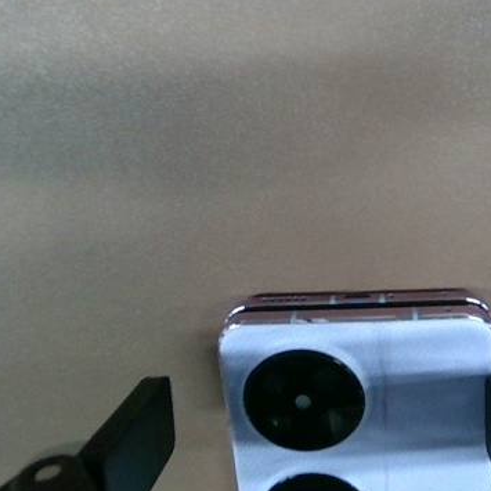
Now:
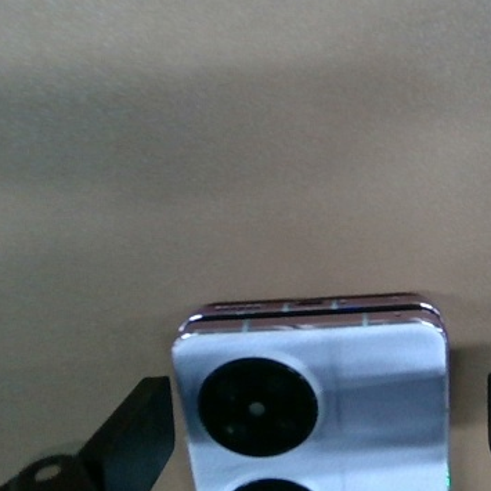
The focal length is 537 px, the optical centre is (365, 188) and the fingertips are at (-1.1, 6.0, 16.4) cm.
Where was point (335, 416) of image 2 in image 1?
[381, 411]
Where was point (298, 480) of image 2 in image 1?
[341, 476]
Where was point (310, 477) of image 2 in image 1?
[353, 473]
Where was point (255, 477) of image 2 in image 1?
[298, 471]
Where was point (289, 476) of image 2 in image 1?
[333, 471]
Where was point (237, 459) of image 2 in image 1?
[280, 453]
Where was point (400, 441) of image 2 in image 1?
[446, 439]
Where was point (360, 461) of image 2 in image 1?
[404, 457]
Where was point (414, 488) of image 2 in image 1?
[458, 487]
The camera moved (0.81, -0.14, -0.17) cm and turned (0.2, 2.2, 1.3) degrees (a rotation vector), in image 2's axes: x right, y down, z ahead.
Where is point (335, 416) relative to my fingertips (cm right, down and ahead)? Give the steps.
Match in image 1: (381, 411)
Lens distortion: small
Corrected for the turn = (381, 411) rotated by (-0.2, -2.2, -1.3) degrees = (365, 413)
Parallax in x = 365 - 335 = 30 px
Pixels from centre = 365 - 365 = 0 px
Depth = (focal length * move right - pixels from centre * move ahead) / parallax = (537 * 0.81 - 0 * (-0.17)) / 30 = (434.97 - 0) / 30 = 434.97 / 30 = 14.5 cm
Right of the camera = (x - centre x) * depth / focal length = (335 - 365) * 14.5 / 537 = -0.8 cm
Down from the camera = (y - centre y) * depth / focal length = (416 - 188) * 14.5 / 537 = 6.2 cm
Offset = (right, down, depth) - fingertips = (-0.8, 6.2, 14.5) - (-1.1, 6.0, 16.4) = (0.3, 0.2, -1.9) cm
Between the fingers? yes
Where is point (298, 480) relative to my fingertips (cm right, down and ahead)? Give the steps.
Match in image 1: (341, 476)
Lens distortion: small
Corrected for the turn = (341, 476) rotated by (-0.2, -2.2, -1.3) degrees = (327, 480)
Parallax in x = 327 - 298 = 29 px
Pixels from centre = 327 - 365 = -38 px
Depth = (focal length * move right - pixels from centre * move ahead) / parallax = (537 * 0.81 - (-38) * (-0.17)) / 29 = (434.97 - 6.46) / 29 = 428.51 / 29 = 14.8 cm
Right of the camera = (x - centre x) * depth / focal length = (298 - 365) * 14.8 / 537 = -1.8 cm
Down from the camera = (y - centre y) * depth / focal length = (480 - 188) * 14.8 / 537 = 8.0 cm
Offset = (right, down, depth) - fingertips = (-1.8, 8.0, 14.8) - (-1.1, 6.0, 16.4) = (-0.7, 2.0, -1.6) cm
Between the fingers? no
